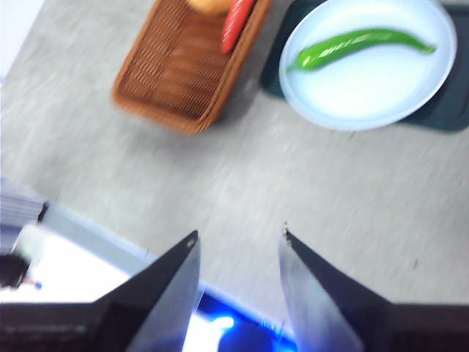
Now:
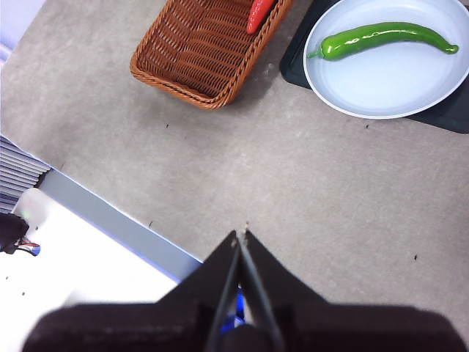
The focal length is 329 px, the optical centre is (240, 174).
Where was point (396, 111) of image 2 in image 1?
[379, 116]
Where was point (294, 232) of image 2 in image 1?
hidden
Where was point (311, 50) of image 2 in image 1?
[288, 63]
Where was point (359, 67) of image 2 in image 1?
[339, 75]
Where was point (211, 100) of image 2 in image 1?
[195, 122]
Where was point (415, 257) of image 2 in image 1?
[416, 263]
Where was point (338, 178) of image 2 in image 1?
[329, 189]
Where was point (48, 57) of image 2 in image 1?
[33, 93]
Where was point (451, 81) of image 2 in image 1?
[432, 81]
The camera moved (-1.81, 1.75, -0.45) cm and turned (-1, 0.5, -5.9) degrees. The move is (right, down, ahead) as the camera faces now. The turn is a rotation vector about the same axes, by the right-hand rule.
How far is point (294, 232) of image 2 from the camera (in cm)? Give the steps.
Same point in image 1: hidden, so can't triangulate
Depth by eye ≈ 41.1 cm
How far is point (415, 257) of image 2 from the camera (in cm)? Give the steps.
Same point in image 1: (416, 263)
Lens distortion: small
Corrected for the turn = (416, 263) rotated by (1, -0.5, 5.9) degrees = (402, 274)
Disparity in y = 274 - 257 = 17 px
Pixels from centre = 274 - 174 = 100 px
Depth = (focal length × move down - pixels from centre × move ahead) / disparity = (329 × 1.75 - 100 × (-0.45)) / 17 = (575.75 - (-45)) / 17 = 620.75 / 17 = 36.5 cm
